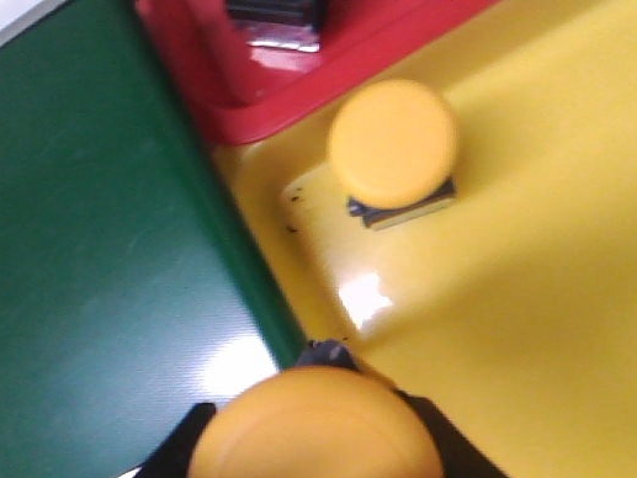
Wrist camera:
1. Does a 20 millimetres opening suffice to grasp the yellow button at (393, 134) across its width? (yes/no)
no
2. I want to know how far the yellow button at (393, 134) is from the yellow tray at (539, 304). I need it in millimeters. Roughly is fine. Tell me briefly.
About 107 millimetres, straight-line.
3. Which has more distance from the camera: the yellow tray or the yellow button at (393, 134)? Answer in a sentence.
The more distant is the yellow tray.
